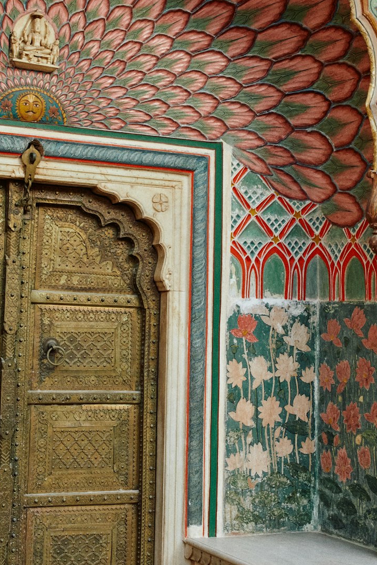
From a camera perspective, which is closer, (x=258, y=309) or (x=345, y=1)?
(x=345, y=1)

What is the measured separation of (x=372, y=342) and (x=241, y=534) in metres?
1.00

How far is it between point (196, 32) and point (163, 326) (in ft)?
4.04

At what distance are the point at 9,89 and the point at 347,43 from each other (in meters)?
1.35

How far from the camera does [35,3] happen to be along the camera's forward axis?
3127mm

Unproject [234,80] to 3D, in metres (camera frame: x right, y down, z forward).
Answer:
(0.20, -0.86, 3.48)

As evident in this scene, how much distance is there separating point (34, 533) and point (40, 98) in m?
1.74

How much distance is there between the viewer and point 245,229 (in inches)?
145

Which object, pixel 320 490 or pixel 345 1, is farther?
pixel 320 490

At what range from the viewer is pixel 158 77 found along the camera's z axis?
3413mm

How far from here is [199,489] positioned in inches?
138

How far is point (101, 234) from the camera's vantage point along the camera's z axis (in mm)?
3515

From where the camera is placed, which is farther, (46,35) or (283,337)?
(283,337)

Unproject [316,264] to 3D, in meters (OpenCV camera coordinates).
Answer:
(0.59, -0.08, 3.83)

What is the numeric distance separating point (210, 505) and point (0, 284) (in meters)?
1.28

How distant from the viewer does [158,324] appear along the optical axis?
3.58 meters

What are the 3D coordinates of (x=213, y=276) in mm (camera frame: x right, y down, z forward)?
(110, -26, 3581)

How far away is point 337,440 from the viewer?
143 inches

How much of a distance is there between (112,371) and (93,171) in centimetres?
84

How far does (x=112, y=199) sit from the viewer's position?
3.46 meters

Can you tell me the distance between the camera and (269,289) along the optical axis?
374 centimetres
